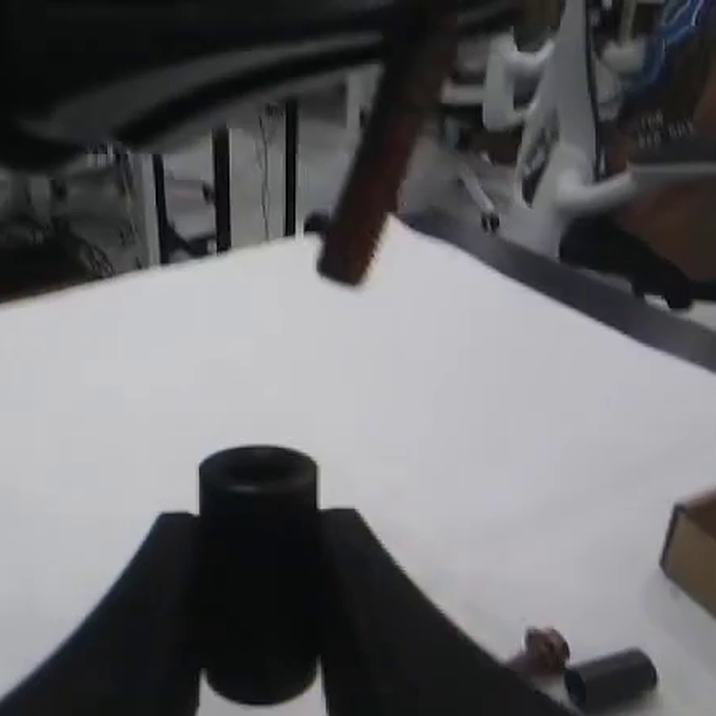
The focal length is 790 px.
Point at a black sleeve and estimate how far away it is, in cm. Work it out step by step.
Position in the image: (257, 564)
Endpoints: (259, 445), (259, 705)
Span in pixels = 705 - 445 = 260 px
Real span ≈ 3.6 cm
Distance = focal length * real span / span in pixels = 790 * 3.6 / 260 = 10.9 cm
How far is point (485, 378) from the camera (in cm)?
55.7
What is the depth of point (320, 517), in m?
0.110
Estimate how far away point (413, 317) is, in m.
0.635
